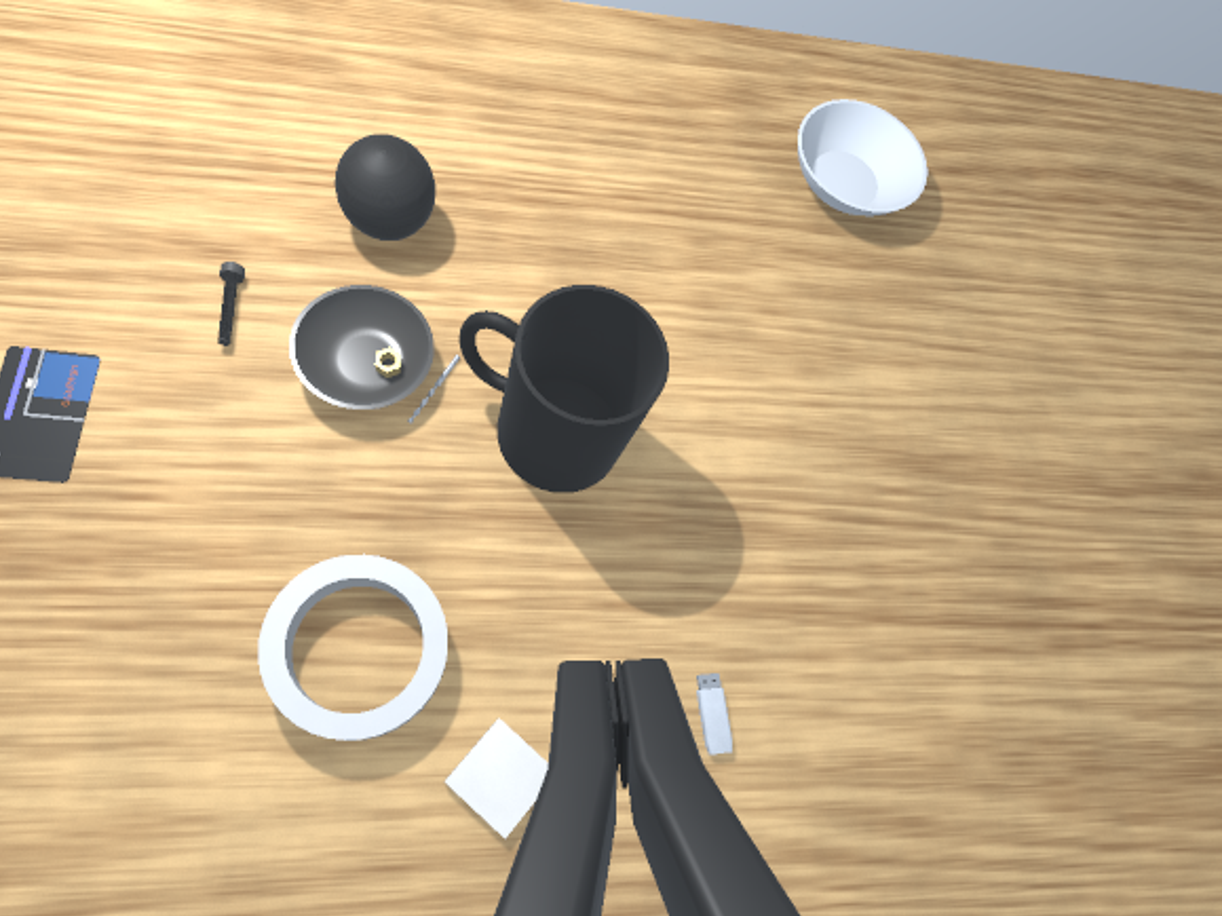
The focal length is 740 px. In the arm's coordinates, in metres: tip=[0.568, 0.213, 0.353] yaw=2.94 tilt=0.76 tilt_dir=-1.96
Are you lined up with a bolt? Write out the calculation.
Bolt: pixel (233, 279)
Where the gripper would land if it went straight down: (491, 728)
Offset right in the picture ~ -0.172 m
Offset up in the picture ~ 0.288 m
Picture right, in the arm's axes = (cos(yaw), sin(yaw)) = (cos(2.94), sin(2.94)) = (-0.980, 0.200)
Picture up, in the arm's axes = (-sin(yaw), cos(yaw)) = (-0.200, -0.980)
Move = offset right * picture right + offset up * picture up = -0.172 * (-0.980, 0.200) + 0.288 * (-0.200, -0.980) = (0.111, -0.317) m
Target = tip + move = (0.568, 0.213) + (0.111, -0.317) = (0.679, -0.104) m
Distance to move = sqrt(0.111**2 + (-0.317)**2) = 0.336 m
Lined up (within 0.02 m)? 0.336 >= 0.02, so no
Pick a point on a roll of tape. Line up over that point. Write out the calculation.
Roll of tape: pixel (296, 611)
Where the gripper would land if it went straight down: (491, 728)
Offset right in the picture ~ -0.111 m
Offset up in the picture ~ 0.066 m
Picture right, in the arm's axes = (cos(yaw), sin(yaw)) = (cos(2.94), sin(2.94)) = (-0.980, 0.200)
Picture up, in the arm's axes = (-sin(yaw), cos(yaw)) = (-0.200, -0.980)
Move = offset right * picture right + offset up * picture up = -0.111 * (-0.980, 0.200) + 0.066 * (-0.200, -0.980) = (0.096, -0.087) m
Target = tip + move = (0.568, 0.213) + (0.096, -0.087) = (0.664, 0.126) m
Distance to move = sqrt(0.096**2 + (-0.087)**2) = 0.130 m
Lined up before the move (within 0.02 m)? 0.130 >= 0.02, so no
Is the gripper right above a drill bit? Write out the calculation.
Drill bit: pixel (435, 387)
Where the gripper would land if it went straight down: (491, 728)
Offset right in the picture ~ -0.038 m
Offset up in the picture ~ 0.221 m
Picture right, in the arm's axes = (cos(yaw), sin(yaw)) = (cos(2.94), sin(2.94)) = (-0.980, 0.200)
Picture up, in the arm's axes = (-sin(yaw), cos(yaw)) = (-0.200, -0.980)
Move = offset right * picture right + offset up * picture up = -0.038 * (-0.980, 0.200) + 0.221 * (-0.200, -0.980) = (-0.007, -0.224) m
Target = tip + move = (0.568, 0.213) + (-0.007, -0.224) = (0.561, -0.011) m
Distance to move = sqrt((-0.007)**2 + (-0.224)**2) = 0.224 m
Lined up (within 0.02 m)? 0.224 >= 0.02, so no
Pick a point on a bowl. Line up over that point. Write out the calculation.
Bowl: pixel (353, 345)
Where the gripper would land if it went straight down: (491, 728)
Offset right in the picture ~ -0.093 m
Offset up in the picture ~ 0.248 m
Picture right, in the arm's axes = (cos(yaw), sin(yaw)) = (cos(2.94), sin(2.94)) = (-0.980, 0.200)
Picture up, in the arm's axes = (-sin(yaw), cos(yaw)) = (-0.200, -0.980)
Move = offset right * picture right + offset up * picture up = -0.093 * (-0.980, 0.200) + 0.248 * (-0.200, -0.980) = (0.042, -0.262) m
Target = tip + move = (0.568, 0.213) + (0.042, -0.262) = (0.610, -0.049) m
Distance to move = sqrt(0.042**2 + (-0.262)**2) = 0.265 m
Lined up before the move (within 0.02 m)? 0.265 >= 0.02, so no
